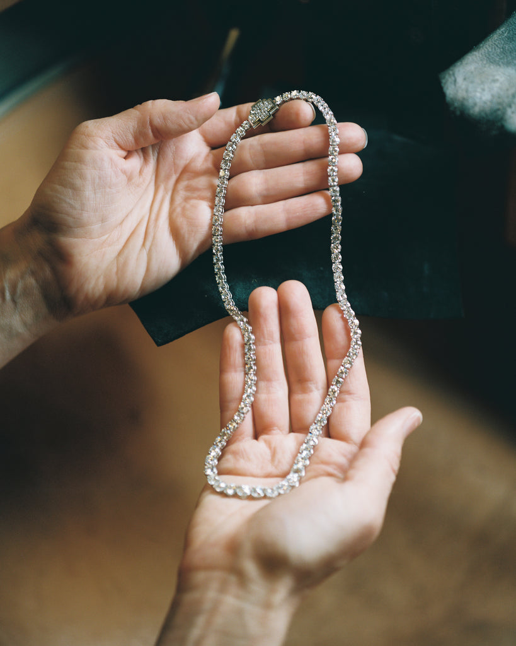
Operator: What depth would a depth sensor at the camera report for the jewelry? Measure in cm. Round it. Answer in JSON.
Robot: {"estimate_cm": 36}
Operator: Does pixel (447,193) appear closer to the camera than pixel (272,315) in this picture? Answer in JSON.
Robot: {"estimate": false}
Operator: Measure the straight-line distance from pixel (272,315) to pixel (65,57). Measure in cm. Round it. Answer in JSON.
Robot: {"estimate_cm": 24}
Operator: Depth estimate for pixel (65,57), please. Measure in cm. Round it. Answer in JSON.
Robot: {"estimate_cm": 46}
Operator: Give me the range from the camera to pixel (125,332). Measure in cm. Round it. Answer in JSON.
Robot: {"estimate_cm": 44}
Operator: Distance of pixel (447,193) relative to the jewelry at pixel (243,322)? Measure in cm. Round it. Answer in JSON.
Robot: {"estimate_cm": 15}
